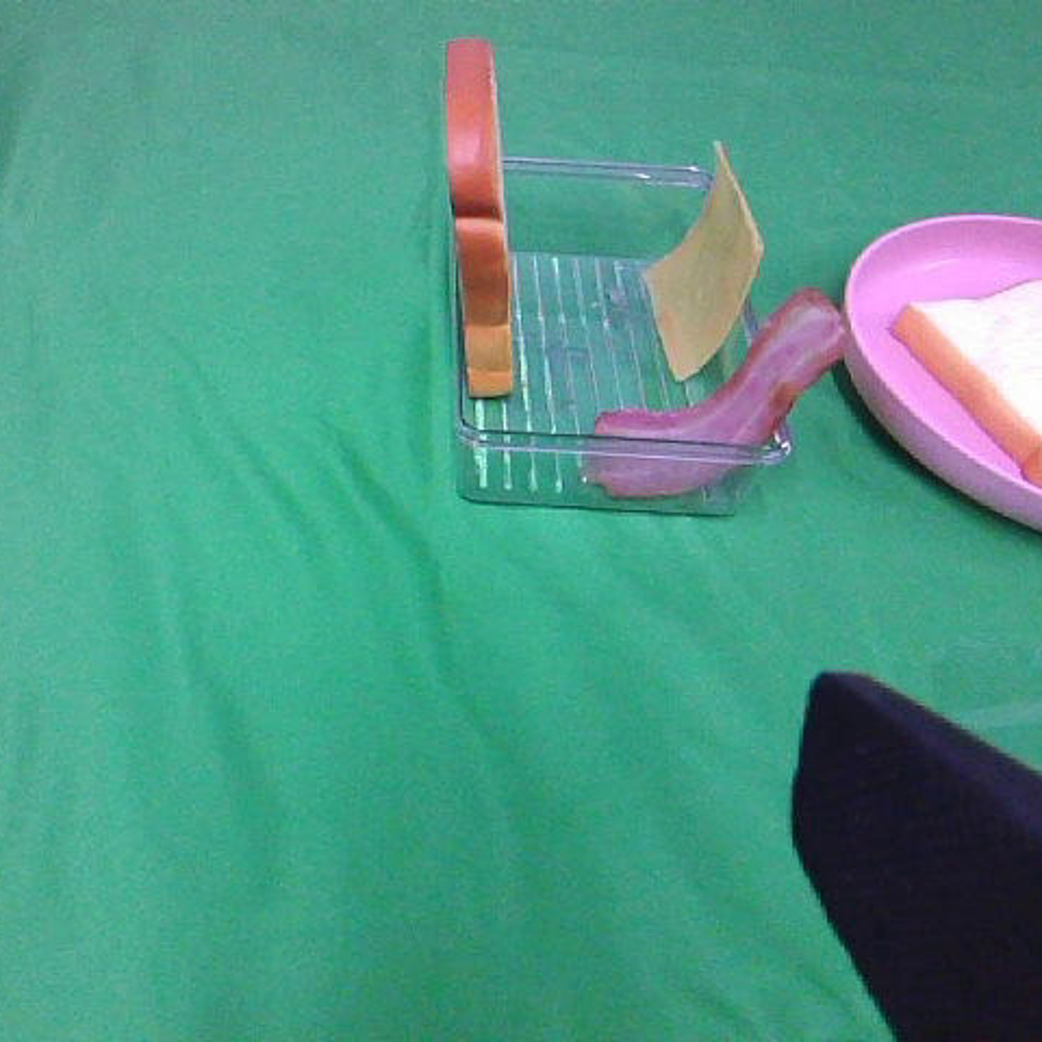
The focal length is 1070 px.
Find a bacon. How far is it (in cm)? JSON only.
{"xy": [799, 341], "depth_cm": 43.0}
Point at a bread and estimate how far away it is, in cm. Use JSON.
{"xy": [993, 348], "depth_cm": 50.1}
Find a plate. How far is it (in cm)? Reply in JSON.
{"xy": [964, 255], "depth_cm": 56.6}
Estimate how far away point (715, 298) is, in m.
0.501
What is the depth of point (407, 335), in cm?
53.1
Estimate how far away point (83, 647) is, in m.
0.408
